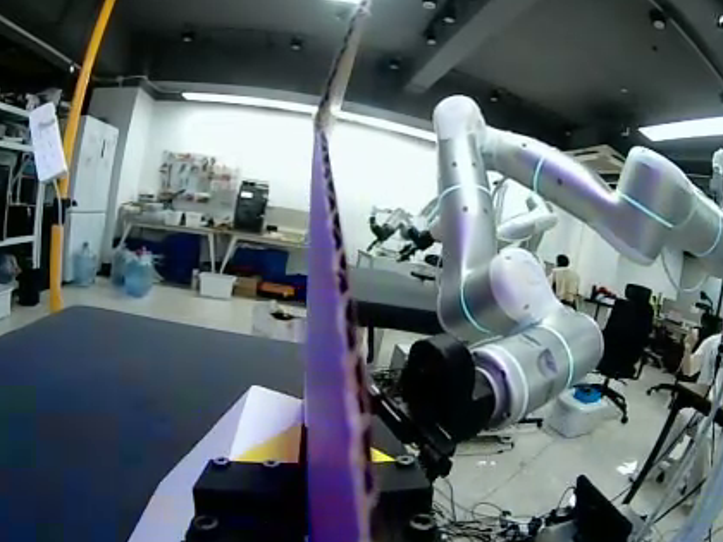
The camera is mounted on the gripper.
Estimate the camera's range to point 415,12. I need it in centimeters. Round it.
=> Somewhere near 301 cm.
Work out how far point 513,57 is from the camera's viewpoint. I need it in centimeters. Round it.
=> 339 cm, roughly.
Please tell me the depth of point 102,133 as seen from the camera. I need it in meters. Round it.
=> Its depth is about 3.35 m.
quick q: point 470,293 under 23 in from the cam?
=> Yep.
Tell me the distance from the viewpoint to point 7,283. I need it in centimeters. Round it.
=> Estimated at 200 cm.
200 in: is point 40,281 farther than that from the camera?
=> Nope.
